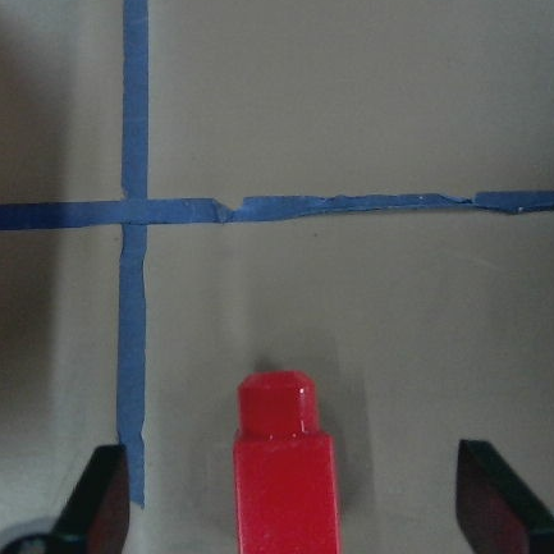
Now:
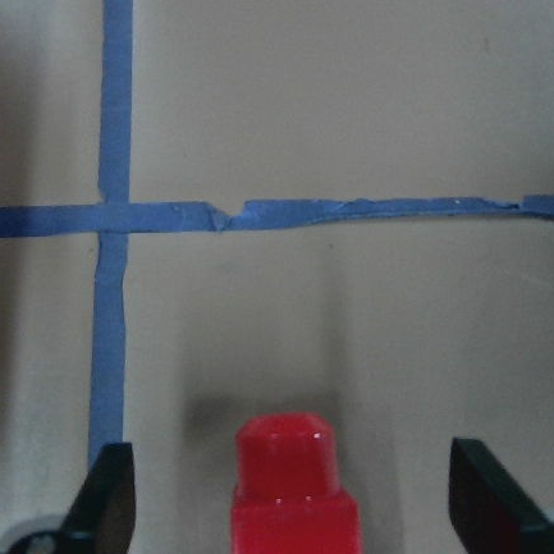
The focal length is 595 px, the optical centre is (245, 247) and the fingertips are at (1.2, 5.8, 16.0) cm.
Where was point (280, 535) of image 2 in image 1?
[272, 464]
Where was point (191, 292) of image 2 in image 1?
[200, 274]
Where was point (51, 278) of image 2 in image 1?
[83, 262]
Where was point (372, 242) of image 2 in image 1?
[350, 232]
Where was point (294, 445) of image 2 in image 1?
[283, 394]
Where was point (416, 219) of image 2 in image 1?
[386, 212]
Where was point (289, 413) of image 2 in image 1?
[280, 371]
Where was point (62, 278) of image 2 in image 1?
[92, 262]
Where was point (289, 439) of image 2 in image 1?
[279, 390]
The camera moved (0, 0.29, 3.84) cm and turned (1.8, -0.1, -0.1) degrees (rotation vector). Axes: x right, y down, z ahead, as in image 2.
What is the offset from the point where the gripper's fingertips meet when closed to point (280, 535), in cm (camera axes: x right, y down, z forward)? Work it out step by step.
Same point in image 1: (272, 464)
Lens distortion: small
Without the rotation = (272, 464) rotated by (-1.8, 0.1, 0.1) degrees = (273, 485)
Parallax in y = 485 - 535 = -50 px
Pixels from centre = 485 - 247 = 238 px
Depth = (focal length × move down - pixels from centre × move ahead) / parallax = (595 × 0.29 - 238 × 3.84) / (-50) = (172.55 - 913.92) / (-50) = -741.37 / (-50) = 14.8 cm
Right of the camera = (x - centre x) × depth / focal length = (280 - 245) × 14.8 / 595 = 0.9 cm
Down from the camera = (y - centre y) × depth / focal length = (535 - 247) × 14.8 / 595 = 7.2 cm
Offset = (right, down, depth) - fingertips = (0.9, 7.2, 14.8) - (1.2, 5.8, 16.0) = (-0.3, 1.4, -1.2) cm
Between the fingers? maybe
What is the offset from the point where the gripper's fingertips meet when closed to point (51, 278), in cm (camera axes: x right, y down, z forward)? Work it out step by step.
Same point in image 1: (83, 262)
Lens distortion: small
Without the rotation = (83, 262) rotated by (-1.8, 0.1, 0.1) degrees = (84, 280)
Parallax in x = 84 - 51 = 33 px
Pixels from centre = 84 - 245 = -161 px
Depth = (focal length × move right - pixels from centre × move ahead) / parallax = (595 × 0 - (-161) × 3.84) / 33 = (0 - (-618.24)) / 33 = 618.24 / 33 = 18.7 cm
Right of the camera = (x - centre x) × depth / focal length = (51 - 245) × 18.7 / 595 = -6.1 cm
Down from the camera = (y - centre y) × depth / focal length = (278 - 247) × 18.7 / 595 = 1.0 cm
Offset = (right, down, depth) - fingertips = (-6.1, 1.0, 18.7) - (1.2, 5.8, 16.0) = (-7.3, -4.8, 2.7) cm
Between the fingers? no
